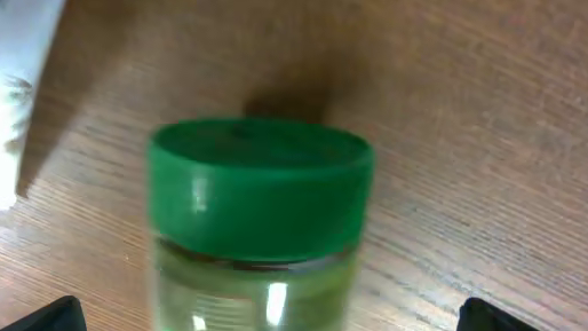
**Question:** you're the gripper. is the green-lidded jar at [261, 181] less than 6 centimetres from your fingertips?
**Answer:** yes

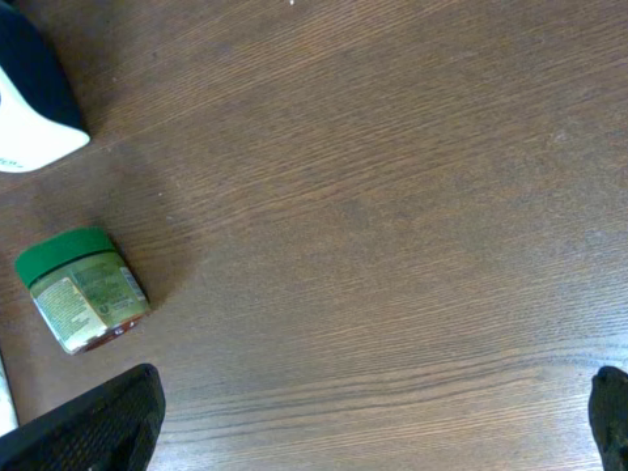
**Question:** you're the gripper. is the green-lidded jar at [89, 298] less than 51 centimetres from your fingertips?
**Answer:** yes

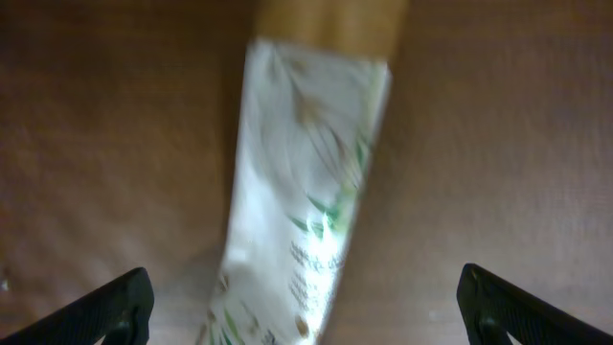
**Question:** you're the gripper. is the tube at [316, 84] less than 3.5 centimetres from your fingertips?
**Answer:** no

